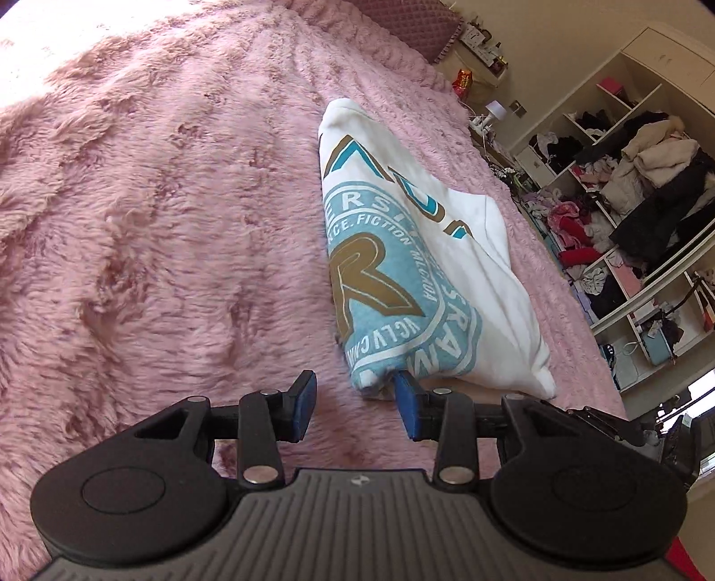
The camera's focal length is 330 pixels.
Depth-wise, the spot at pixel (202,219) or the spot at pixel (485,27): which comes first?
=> The spot at pixel (202,219) is closest.
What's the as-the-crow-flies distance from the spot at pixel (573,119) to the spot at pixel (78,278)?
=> Somewhere around 316.5 centimetres.
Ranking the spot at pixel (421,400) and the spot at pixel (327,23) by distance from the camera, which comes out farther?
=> The spot at pixel (327,23), I'd say.
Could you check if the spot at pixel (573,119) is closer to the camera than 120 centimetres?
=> No.
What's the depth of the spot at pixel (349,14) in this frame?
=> Roughly 119.1 centimetres.
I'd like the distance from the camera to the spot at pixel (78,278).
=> It's about 11.4 centimetres away.
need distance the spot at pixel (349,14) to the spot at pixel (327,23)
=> It's about 25.3 centimetres.
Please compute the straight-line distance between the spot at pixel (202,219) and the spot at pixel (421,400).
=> About 16.2 centimetres, straight-line.
